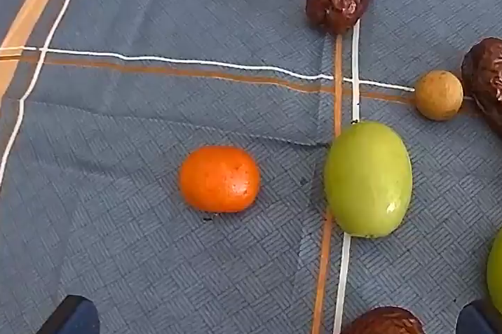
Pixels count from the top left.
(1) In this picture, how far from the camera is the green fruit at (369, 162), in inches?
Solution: 6.9 inches
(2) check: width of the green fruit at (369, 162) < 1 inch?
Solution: No
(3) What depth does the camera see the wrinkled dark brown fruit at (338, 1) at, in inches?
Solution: 8.4 inches
